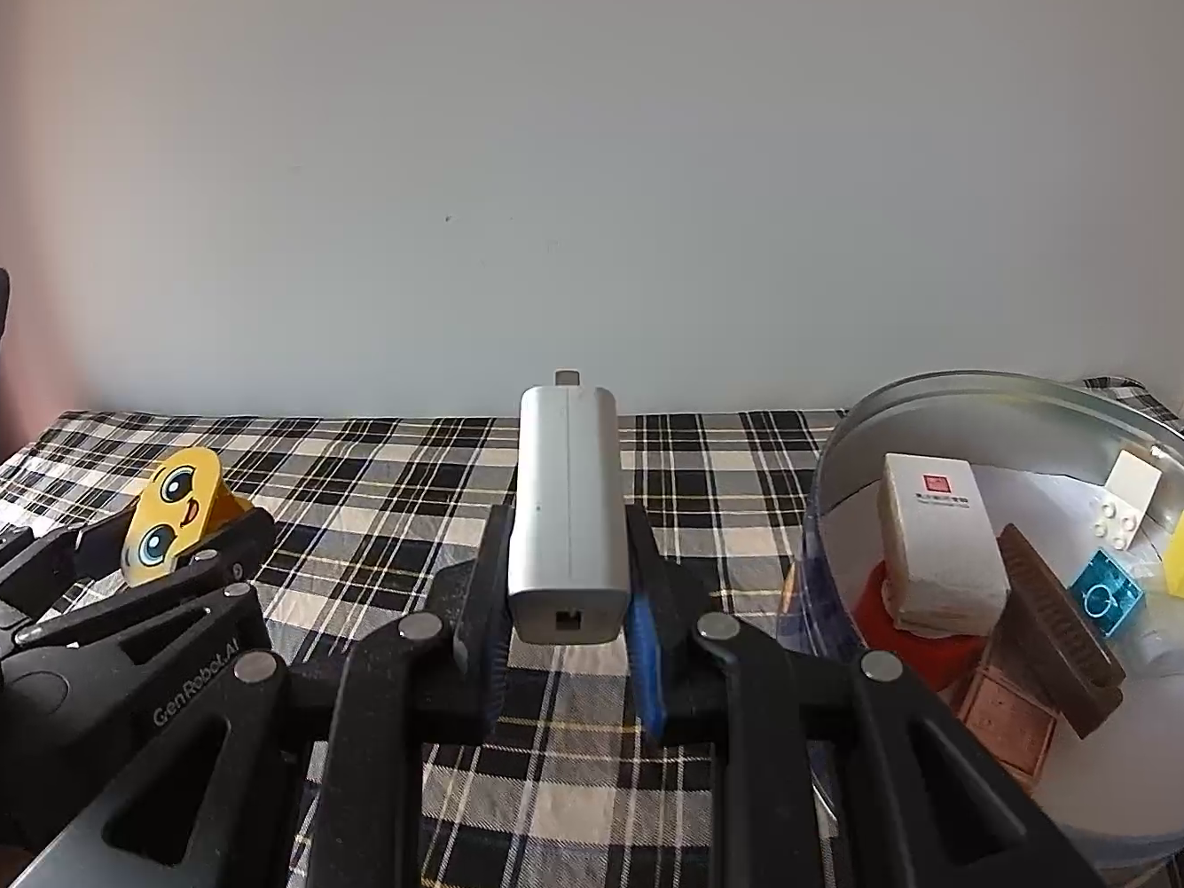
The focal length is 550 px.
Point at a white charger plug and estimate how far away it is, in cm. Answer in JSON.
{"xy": [570, 503], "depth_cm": 9.8}
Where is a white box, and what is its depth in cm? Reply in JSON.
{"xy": [943, 538], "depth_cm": 14.6}
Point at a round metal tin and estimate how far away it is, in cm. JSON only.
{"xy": [991, 392], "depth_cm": 22.5}
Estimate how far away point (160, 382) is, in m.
0.421
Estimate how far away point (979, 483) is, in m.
0.235
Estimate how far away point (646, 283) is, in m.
0.340
